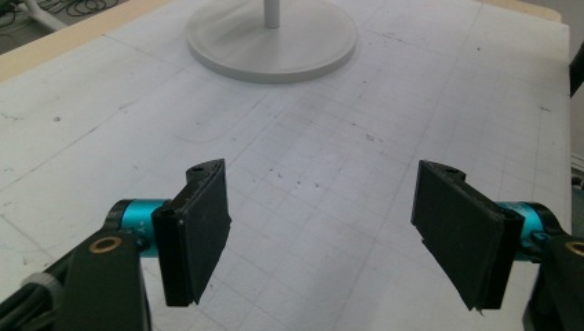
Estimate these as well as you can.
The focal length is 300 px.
lens-to-spot at (159,309) distance: 0.175 metres.
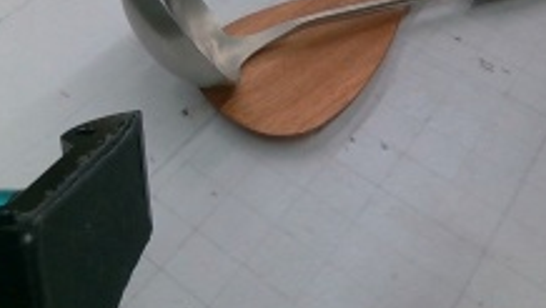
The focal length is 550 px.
lens-to-spot at (467,23) distance: 0.275 metres.
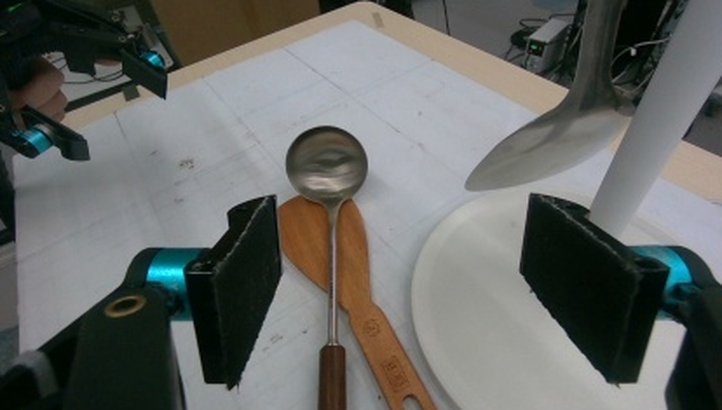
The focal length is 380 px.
lens-to-spot at (142,205) distance: 0.377 metres.
